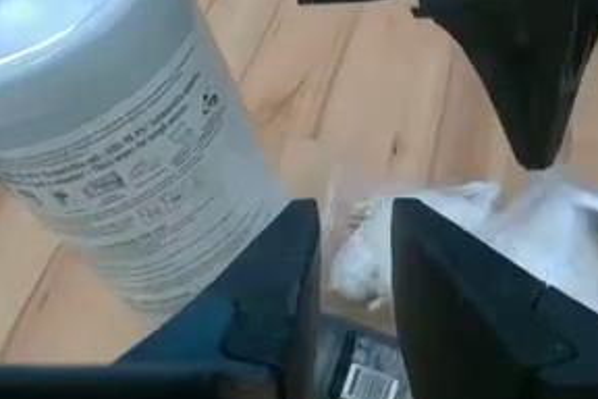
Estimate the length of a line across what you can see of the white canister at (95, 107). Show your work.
Physical size ≈ 9.5 cm
Edges: (14, 189), (196, 7)
Size in pixels = √((196 − 14)² + (189 − 7)²) = 257 px
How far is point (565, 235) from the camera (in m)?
0.323
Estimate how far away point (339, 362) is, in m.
0.303
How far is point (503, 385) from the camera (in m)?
0.062
